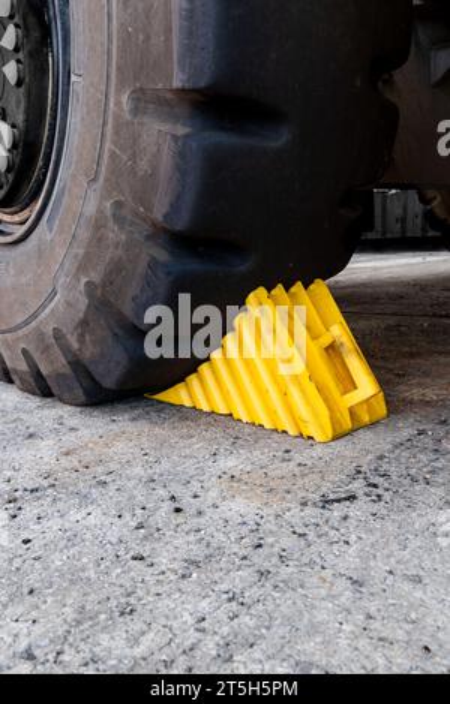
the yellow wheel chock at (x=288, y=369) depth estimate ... 176.2 cm
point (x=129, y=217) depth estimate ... 170.0 cm
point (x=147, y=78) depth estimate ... 162.1 cm
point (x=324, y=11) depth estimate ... 161.4 cm
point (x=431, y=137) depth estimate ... 229.3 cm
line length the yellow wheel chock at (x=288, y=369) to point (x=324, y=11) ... 60.3 cm
